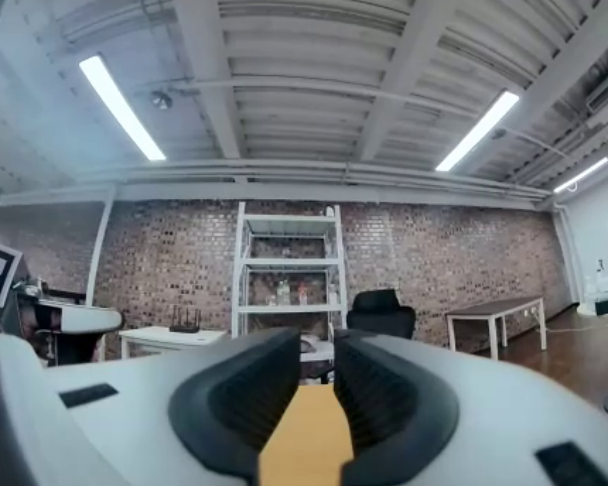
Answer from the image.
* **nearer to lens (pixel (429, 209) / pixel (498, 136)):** pixel (498, 136)
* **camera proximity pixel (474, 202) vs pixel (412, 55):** pixel (412, 55)
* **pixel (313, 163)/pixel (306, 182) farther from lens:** pixel (306, 182)
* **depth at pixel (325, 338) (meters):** 2.32
